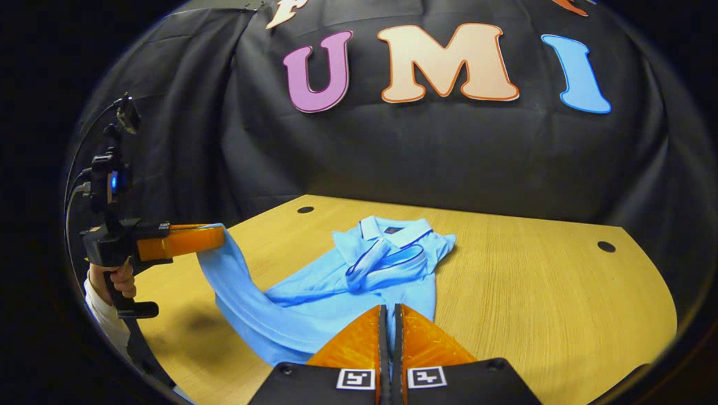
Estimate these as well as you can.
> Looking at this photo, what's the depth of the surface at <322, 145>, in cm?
68.7
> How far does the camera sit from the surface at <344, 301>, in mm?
286
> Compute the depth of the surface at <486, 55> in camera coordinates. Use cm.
36.4
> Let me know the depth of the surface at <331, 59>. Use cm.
53.0
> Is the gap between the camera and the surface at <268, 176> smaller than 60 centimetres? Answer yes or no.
No.
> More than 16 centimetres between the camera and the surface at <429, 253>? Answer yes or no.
Yes.
